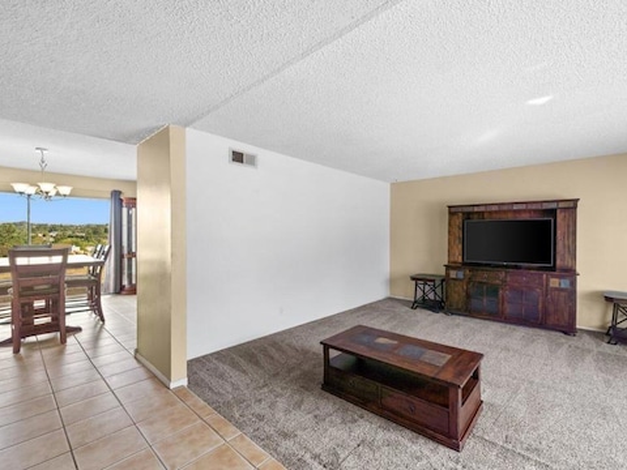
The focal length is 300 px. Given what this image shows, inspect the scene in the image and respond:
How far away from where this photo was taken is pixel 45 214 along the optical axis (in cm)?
614

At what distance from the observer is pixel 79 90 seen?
2.16 m

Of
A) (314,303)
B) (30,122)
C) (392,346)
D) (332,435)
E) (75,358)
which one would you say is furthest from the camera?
(314,303)

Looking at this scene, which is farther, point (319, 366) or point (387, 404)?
point (319, 366)

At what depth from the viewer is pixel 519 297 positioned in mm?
3791

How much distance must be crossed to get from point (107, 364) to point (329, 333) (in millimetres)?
2303

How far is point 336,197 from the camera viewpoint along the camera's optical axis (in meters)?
4.69

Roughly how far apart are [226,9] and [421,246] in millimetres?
4785

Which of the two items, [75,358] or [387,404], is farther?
[75,358]

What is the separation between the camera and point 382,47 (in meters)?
1.59

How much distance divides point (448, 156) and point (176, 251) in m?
3.33

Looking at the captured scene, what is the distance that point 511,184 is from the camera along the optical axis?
13.7 ft

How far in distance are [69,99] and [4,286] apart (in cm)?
303

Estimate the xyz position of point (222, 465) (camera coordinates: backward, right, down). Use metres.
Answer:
(-1.73, -0.49, 1.30)

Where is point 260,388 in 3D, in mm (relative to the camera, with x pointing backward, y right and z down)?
(-2528, -411, 1281)

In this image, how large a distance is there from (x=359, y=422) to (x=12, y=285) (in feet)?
13.7

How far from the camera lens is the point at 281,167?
3.90m

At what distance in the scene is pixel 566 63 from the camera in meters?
1.62

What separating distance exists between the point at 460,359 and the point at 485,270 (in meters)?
2.60

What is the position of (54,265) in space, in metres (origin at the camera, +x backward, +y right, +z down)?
(-3.74, -2.91, 0.35)

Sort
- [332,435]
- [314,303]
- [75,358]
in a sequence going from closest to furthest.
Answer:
[332,435], [75,358], [314,303]

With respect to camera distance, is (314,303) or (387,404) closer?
(387,404)

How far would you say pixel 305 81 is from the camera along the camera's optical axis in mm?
2013
